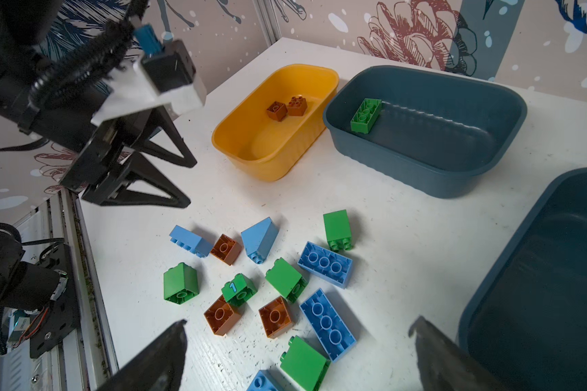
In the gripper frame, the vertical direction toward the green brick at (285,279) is down.
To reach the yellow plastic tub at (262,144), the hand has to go left.
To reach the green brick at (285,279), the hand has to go left.
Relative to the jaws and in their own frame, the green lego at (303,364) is 4 mm to the right, 152 mm down and 74 mm forward.
